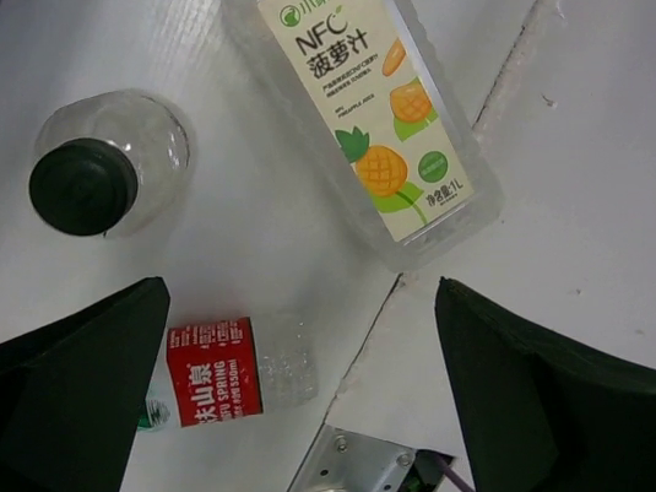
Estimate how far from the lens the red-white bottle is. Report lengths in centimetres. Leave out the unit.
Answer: 28.7
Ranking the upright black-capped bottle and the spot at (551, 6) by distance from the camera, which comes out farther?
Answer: spot at (551, 6)
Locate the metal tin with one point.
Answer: not found
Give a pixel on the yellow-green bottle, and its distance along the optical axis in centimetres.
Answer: (369, 106), 23.4 cm
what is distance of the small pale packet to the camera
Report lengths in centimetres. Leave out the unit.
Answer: not in view
